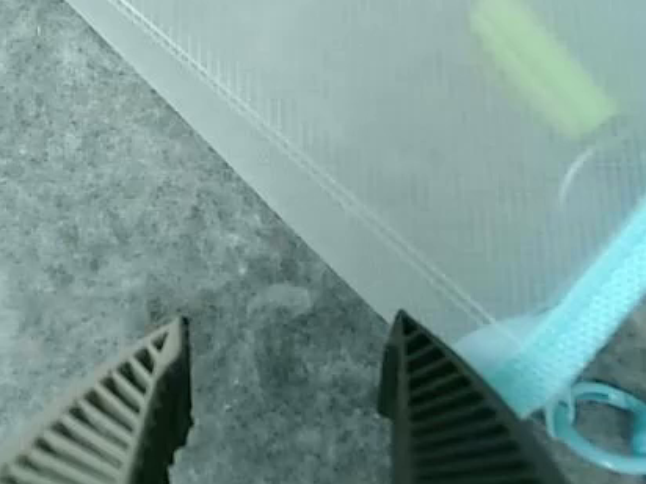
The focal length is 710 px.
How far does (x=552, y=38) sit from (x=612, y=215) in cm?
4.6

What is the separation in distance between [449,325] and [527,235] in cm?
2.7

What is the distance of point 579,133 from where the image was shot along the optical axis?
169 mm

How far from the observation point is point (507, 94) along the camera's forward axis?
17.1 centimetres

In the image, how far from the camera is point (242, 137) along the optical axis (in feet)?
0.549

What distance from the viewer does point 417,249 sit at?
161 millimetres

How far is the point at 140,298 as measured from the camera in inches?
6.11

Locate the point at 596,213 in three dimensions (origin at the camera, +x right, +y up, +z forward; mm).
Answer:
(61, 6, 164)

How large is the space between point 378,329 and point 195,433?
1.77 inches

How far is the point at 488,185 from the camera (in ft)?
0.542

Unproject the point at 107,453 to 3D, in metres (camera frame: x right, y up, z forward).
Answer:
(-0.028, -0.027, 0.090)

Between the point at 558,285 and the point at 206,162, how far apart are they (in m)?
0.084

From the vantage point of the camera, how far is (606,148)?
16.8cm

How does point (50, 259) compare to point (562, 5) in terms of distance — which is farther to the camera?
point (562, 5)

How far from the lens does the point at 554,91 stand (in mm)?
172

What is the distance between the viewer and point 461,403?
0.348 ft

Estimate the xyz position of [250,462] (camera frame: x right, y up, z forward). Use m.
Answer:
(-0.015, -0.046, 0.146)

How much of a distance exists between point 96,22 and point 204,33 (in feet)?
0.091

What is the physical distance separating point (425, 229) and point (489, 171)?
0.067 feet

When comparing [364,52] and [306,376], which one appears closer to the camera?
[306,376]
